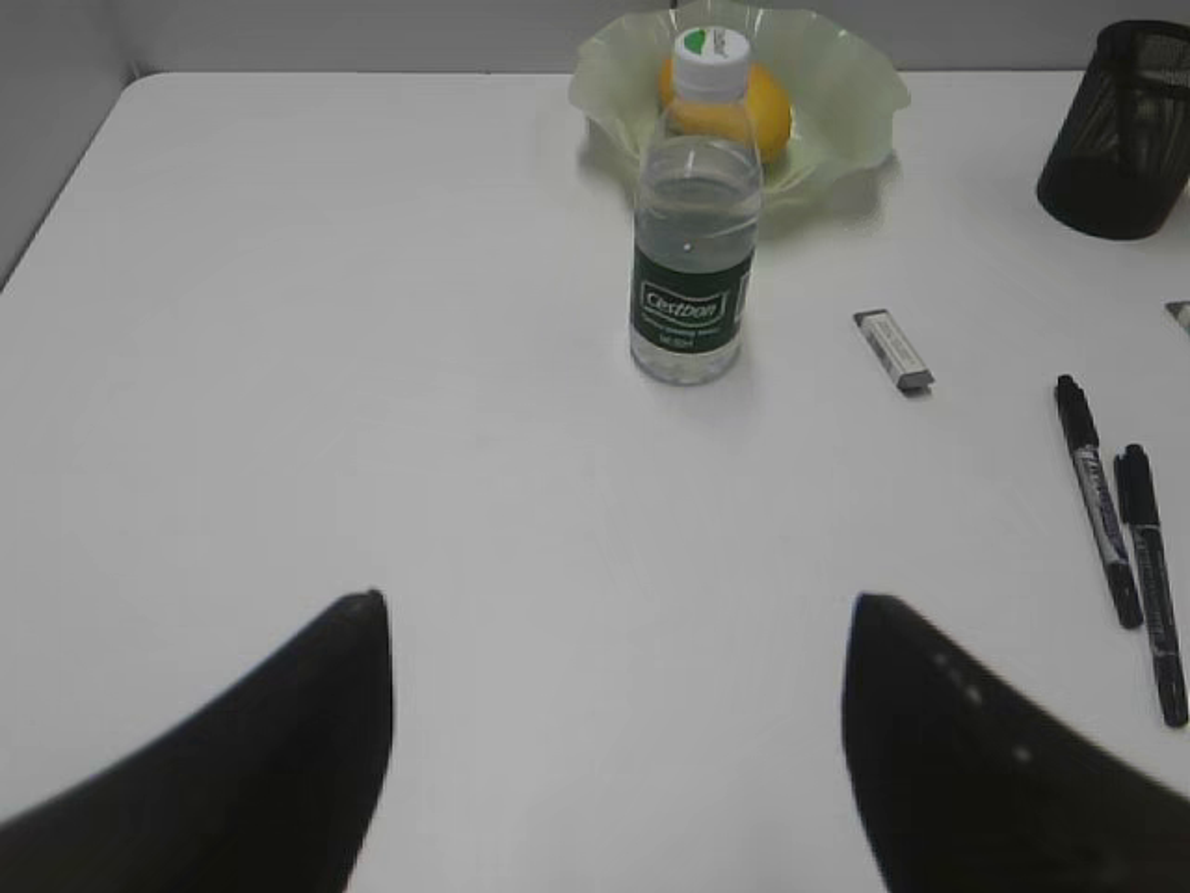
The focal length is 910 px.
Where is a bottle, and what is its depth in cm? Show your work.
Pixel: (700, 168)
Endpoints: (636, 202), (759, 209)
Apparent size = √((759 − 636)² + (209 − 202)²) = 123 px
True size ≈ 5.5 cm
Depth = focal length × true size / apparent size = 910 × 5.5 / 123 = 40.7 cm
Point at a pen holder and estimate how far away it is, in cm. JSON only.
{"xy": [1118, 168], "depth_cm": 53.1}
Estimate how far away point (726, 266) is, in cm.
42.4
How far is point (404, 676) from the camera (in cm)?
37.0
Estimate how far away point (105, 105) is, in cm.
63.2
